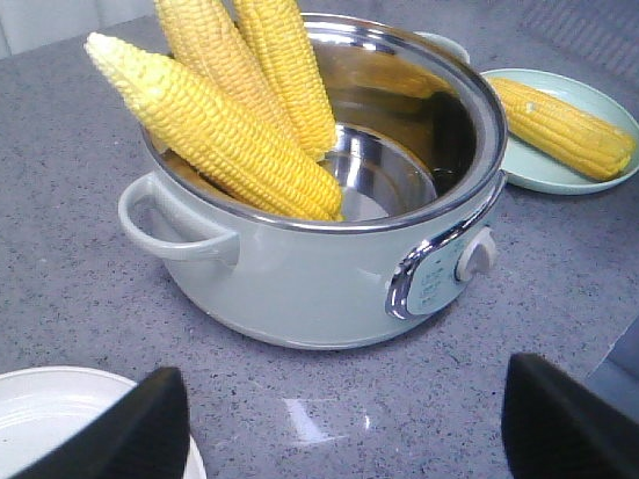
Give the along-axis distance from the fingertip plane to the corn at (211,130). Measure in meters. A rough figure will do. 0.23 m
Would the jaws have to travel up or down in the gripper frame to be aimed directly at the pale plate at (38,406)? down
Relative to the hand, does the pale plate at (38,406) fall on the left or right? left
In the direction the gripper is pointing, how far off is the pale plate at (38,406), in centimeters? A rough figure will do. 19 cm
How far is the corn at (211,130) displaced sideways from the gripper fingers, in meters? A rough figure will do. left: 0.07 m
